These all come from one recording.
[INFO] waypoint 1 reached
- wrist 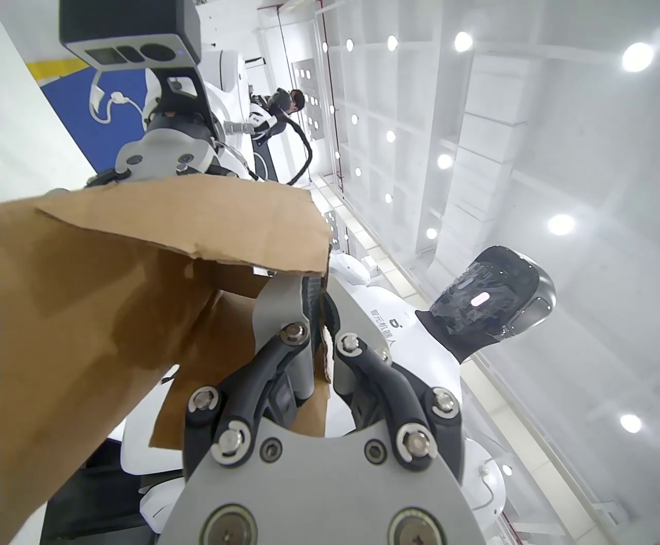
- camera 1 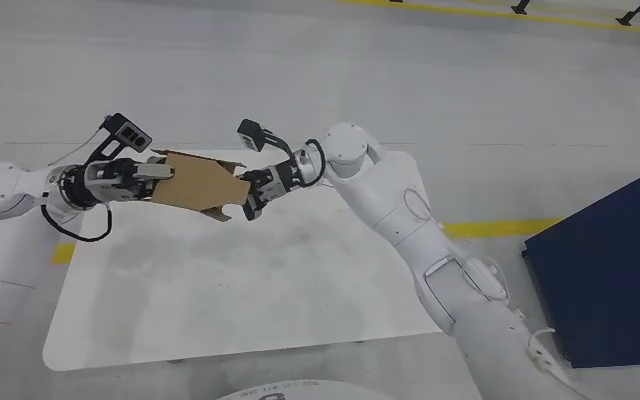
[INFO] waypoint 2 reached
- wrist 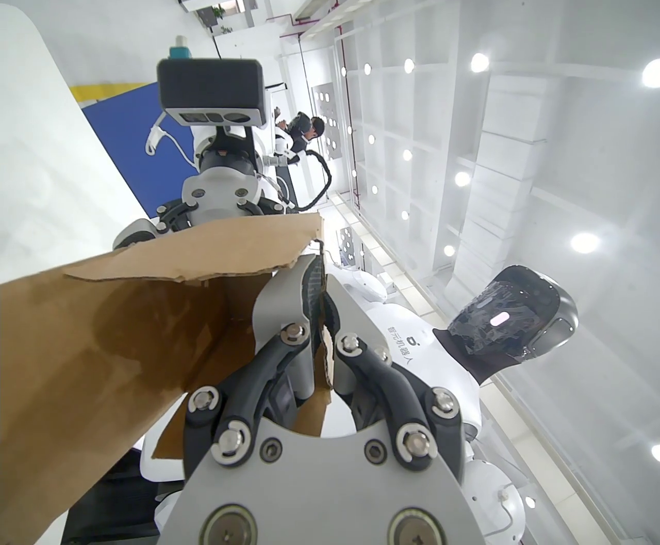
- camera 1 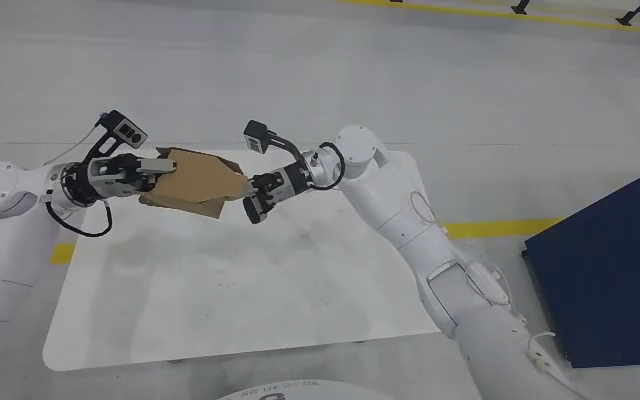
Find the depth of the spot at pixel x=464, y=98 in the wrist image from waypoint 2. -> about 3.73m
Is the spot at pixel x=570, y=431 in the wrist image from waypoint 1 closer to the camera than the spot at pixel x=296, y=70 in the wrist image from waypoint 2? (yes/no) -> yes
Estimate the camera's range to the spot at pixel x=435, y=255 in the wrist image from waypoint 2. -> about 5.53m
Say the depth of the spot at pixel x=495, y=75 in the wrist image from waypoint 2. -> about 3.16m
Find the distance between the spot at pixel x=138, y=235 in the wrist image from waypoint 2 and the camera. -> about 0.19m
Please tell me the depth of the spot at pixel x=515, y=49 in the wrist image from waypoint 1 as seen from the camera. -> about 2.64m
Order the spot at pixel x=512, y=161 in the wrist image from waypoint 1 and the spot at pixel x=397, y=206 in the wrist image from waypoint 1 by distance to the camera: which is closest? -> the spot at pixel x=512, y=161 in the wrist image from waypoint 1
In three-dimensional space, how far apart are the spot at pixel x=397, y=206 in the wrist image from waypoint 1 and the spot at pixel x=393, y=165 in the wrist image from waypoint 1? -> about 0.93m
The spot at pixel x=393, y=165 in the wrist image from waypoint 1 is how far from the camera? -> about 5.55m
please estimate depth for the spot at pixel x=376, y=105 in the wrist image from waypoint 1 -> about 5.33m
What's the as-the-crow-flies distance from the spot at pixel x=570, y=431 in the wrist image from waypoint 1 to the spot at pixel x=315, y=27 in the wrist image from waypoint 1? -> about 9.92m
